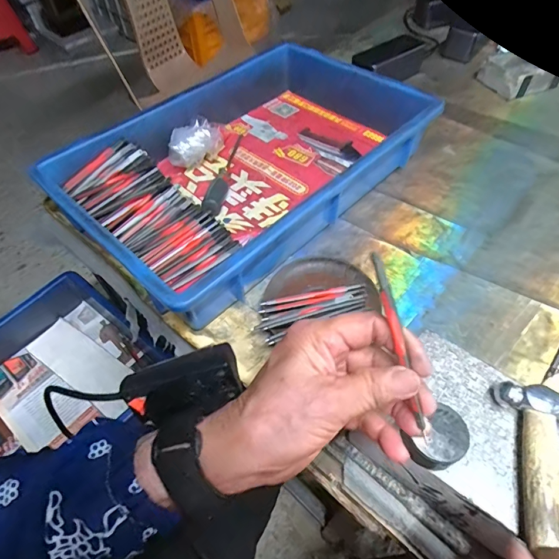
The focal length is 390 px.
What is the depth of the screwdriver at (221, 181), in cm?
51.7
